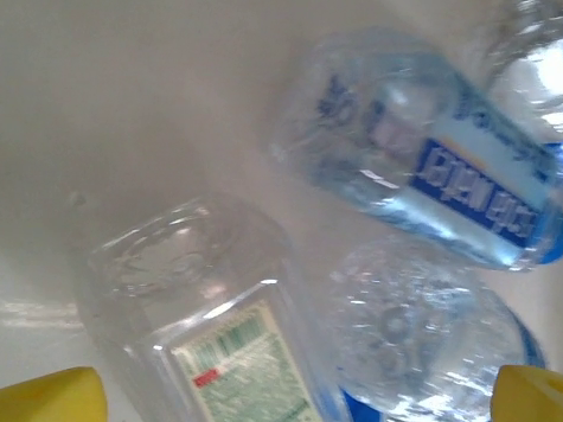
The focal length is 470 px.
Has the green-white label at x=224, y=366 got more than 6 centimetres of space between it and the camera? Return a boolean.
true
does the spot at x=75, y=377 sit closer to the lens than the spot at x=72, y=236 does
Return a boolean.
true
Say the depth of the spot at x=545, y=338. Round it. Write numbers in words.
thirty-three centimetres
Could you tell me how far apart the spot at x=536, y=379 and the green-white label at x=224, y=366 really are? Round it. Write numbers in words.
seven centimetres
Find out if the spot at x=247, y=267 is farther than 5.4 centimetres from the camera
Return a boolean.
true
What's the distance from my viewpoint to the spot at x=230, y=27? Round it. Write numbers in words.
sixteen centimetres
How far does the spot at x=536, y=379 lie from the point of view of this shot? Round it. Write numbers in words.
eight centimetres
